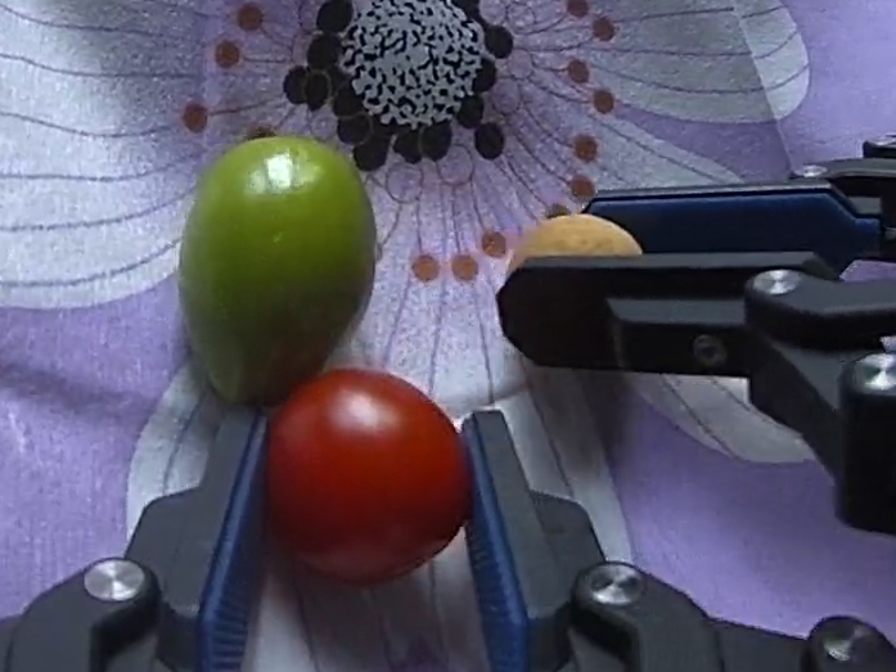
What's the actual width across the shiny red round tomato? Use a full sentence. The estimated width of the shiny red round tomato is 1.1 inches.
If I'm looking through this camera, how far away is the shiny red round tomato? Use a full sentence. From the viewpoint of this photo, the shiny red round tomato is 3.9 inches away.
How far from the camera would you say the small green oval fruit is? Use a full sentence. By my estimate, the small green oval fruit is 4.7 inches from the camera.
